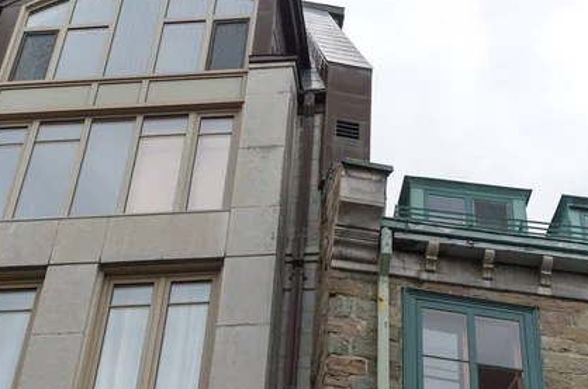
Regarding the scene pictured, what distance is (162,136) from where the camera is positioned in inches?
724

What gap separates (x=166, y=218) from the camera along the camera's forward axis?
16.9 m

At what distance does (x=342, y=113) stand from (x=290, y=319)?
5.05m

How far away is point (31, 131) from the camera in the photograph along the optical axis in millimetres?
18931

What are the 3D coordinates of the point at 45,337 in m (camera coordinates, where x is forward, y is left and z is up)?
(15.64, 3.95, -2.28)

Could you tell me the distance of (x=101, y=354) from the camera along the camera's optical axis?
51.4 feet

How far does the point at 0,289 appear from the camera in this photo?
16.8 m

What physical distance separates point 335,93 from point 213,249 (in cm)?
512

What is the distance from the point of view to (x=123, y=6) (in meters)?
20.8

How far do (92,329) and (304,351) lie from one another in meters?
3.44

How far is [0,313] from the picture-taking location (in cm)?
1646

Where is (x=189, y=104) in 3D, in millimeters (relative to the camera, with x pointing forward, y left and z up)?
(18599, 1987, 1707)

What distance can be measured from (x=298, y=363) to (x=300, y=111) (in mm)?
5844

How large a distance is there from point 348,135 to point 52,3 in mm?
7328

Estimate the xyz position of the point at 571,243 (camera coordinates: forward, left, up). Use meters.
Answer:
(15.84, -4.49, -0.80)

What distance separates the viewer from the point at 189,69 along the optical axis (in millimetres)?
19441

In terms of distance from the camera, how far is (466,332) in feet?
48.3

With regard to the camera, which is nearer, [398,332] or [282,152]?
[398,332]

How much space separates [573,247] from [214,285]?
5.82 m
